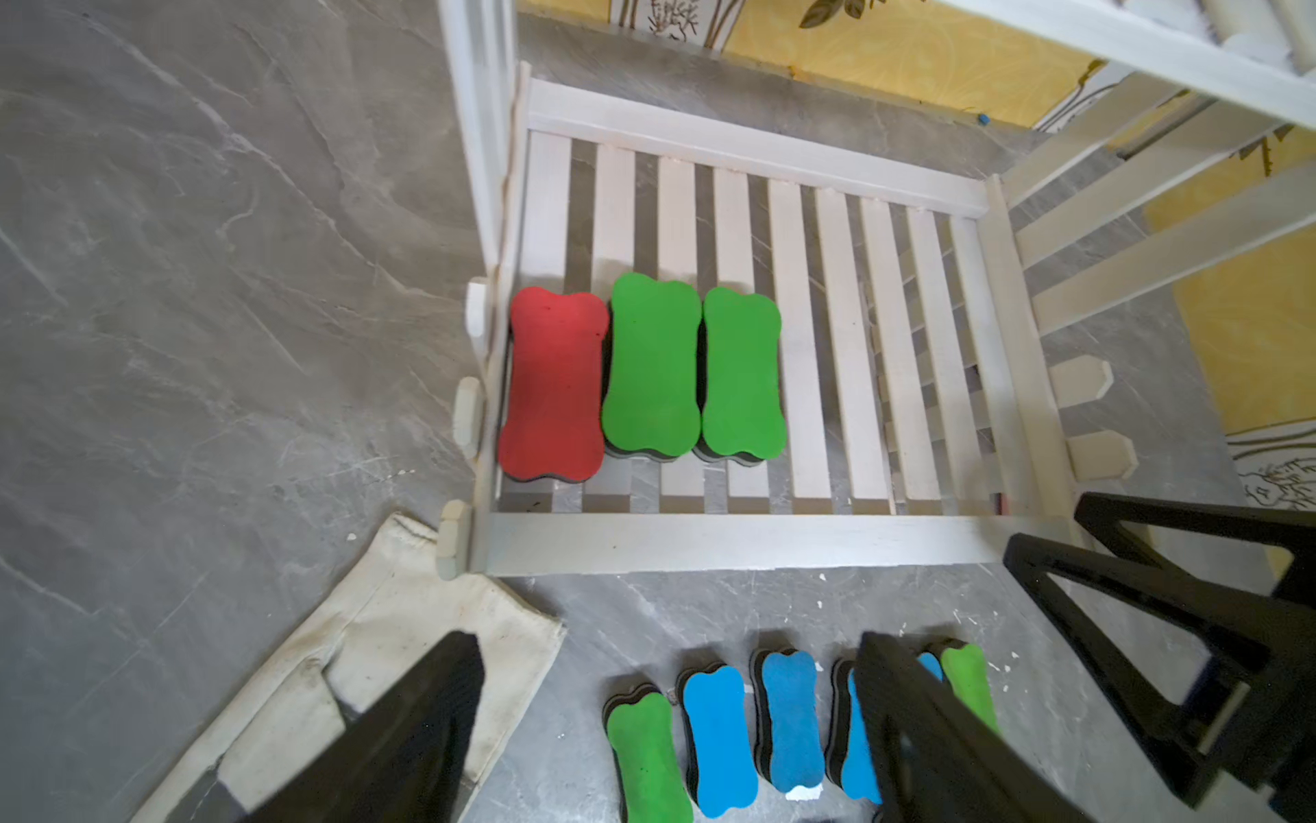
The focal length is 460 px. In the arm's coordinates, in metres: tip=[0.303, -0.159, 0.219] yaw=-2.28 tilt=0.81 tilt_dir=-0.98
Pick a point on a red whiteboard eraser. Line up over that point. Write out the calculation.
Red whiteboard eraser: at (554, 385)
Going straight down, the gripper lands at: (569, 586)
Offset right in the picture ≈ -0.023 m
Offset up in the picture ≈ 0.074 m
Picture right, in the arm's axes = (cos(yaw), sin(yaw)) = (cos(-2.28), sin(-2.28)) = (-0.651, -0.759)
Picture up, in the arm's axes = (-sin(yaw), cos(yaw)) = (0.759, -0.651)
Move = offset right × picture right + offset up × picture up = -0.023 × (-0.651, -0.759) + 0.074 × (0.759, -0.651) = (0.071, -0.031) m
Goal = tip + move = (0.303, -0.159) + (0.071, -0.031) = (0.374, -0.190) m
Length of the move = √(0.071² + (-0.031)²) = 0.077 m
Lined up to begin with (within 0.02 m)? 0.077 ≥ 0.02, so no
